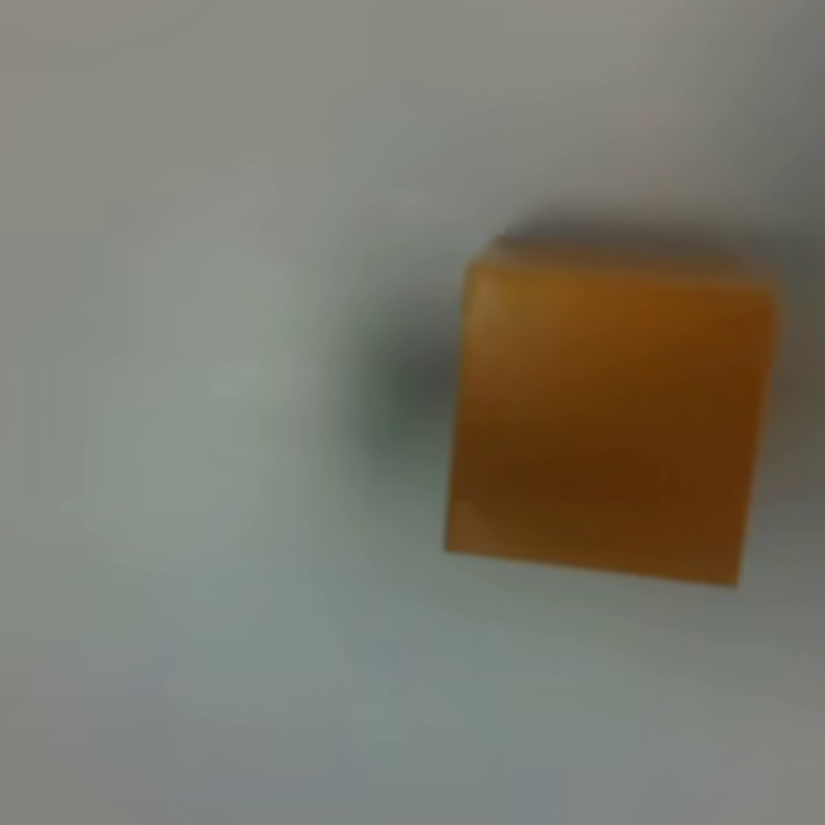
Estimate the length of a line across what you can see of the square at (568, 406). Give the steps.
Actual size ~ 3.9 cm
Edge pixels: (460, 394), (760, 429)
Size in pixels = sqrt((760 - 460)**2 + (429 - 394)**2) = 302 px
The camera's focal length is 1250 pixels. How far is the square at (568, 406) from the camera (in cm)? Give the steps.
Distance from the camera = focal length * actual size / size in pixels = 1250 * 3.9 / 302 = 16.1 cm
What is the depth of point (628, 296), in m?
0.16
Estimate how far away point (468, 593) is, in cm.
21.4
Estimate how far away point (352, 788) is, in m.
0.23
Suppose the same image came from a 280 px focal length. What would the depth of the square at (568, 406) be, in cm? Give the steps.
Distance from the camera = focal length * actual size / size in pixels = 280 * 3.9 / 302 = 3.6 cm
